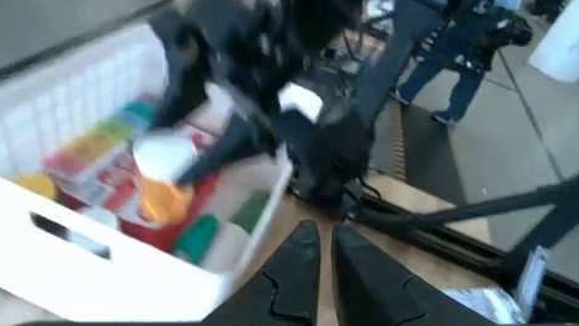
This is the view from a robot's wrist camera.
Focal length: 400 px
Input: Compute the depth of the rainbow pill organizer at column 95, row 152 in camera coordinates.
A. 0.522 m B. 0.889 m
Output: A
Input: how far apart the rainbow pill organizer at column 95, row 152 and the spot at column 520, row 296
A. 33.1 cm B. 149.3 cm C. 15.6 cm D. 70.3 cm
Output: D
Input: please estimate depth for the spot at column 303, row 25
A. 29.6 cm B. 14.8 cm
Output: A
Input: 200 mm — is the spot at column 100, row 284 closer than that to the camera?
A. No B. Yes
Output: A
